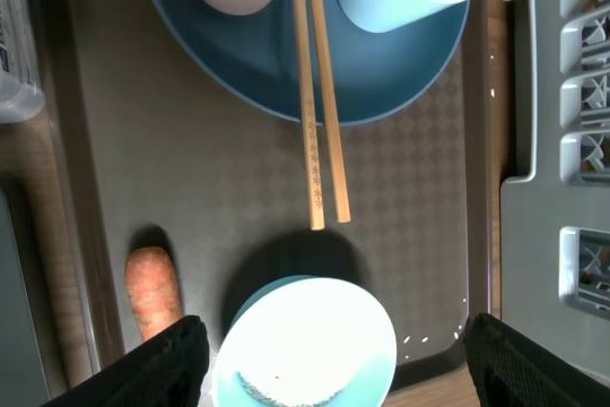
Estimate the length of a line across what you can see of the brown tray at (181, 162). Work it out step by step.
Real size ~ 30.3 cm
Opposite edges: (65, 193), (488, 195)
Size in the image = sqrt((488 - 65)**2 + (195 - 193)**2) = 423 px
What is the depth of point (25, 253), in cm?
20.5
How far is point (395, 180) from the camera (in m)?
0.289
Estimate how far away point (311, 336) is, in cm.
26.2
